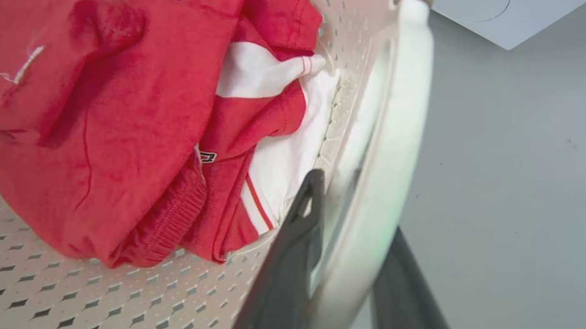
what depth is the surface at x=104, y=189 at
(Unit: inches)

7.6 in.

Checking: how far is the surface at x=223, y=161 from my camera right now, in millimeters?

225 mm or so.

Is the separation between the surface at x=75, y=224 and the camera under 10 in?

Yes

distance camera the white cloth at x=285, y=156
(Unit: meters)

The camera is 0.230 m from the white cloth at x=285, y=156.

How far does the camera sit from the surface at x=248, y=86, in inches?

Somewhere near 8.3 in.

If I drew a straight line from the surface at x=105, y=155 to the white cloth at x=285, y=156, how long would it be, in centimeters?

Straight line: 11.0 cm.

